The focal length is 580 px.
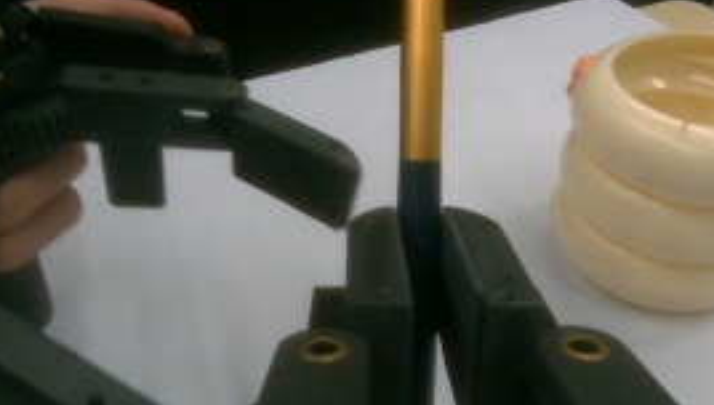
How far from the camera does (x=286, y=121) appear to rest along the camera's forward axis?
0.154m

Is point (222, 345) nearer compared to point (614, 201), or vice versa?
point (614, 201)

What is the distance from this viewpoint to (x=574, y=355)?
2.51 inches

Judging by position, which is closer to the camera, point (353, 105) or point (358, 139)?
point (358, 139)

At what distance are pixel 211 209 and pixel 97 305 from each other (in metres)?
0.083

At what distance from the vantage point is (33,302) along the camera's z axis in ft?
0.619

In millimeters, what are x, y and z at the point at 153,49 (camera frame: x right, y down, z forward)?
(-57, -43, 164)

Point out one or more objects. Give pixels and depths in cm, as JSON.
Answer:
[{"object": "brush", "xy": [422, 83], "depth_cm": 8.4}]

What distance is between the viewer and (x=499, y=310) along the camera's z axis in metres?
0.069

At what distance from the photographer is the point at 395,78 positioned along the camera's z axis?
0.440 metres

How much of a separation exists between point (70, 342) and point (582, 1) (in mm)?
486

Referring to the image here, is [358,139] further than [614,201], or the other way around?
[358,139]

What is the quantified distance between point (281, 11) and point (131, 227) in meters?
0.573

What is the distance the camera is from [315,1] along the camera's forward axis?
83.6 cm

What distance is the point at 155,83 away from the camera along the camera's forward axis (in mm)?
153

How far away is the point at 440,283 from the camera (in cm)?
8.7

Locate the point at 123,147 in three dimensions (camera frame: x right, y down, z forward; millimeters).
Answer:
(-64, -15, 159)

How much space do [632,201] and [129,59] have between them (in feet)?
0.634
